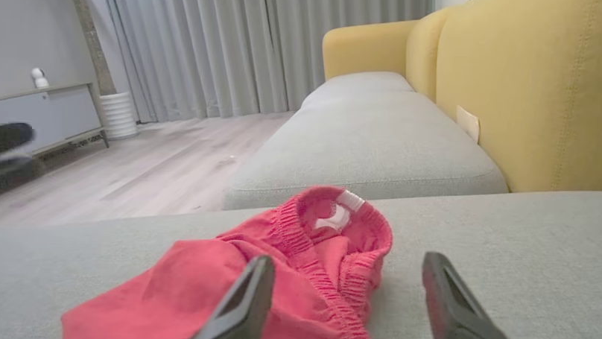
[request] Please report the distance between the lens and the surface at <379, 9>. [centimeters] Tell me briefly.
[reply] Looking through the camera, the surface at <379, 9> is about 364.7 cm away.
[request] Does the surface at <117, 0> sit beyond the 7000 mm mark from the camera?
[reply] No
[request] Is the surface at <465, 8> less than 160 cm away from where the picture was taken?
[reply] Yes
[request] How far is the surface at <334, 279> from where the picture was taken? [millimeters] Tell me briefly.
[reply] Relative to the camera, the surface at <334, 279> sits at a depth of 222 mm.
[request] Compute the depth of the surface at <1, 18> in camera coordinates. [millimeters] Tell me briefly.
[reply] The estimated depth of the surface at <1, 18> from the camera is 2844 mm.
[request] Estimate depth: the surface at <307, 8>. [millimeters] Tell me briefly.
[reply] The surface at <307, 8> appears at a camera distance of 3743 mm.
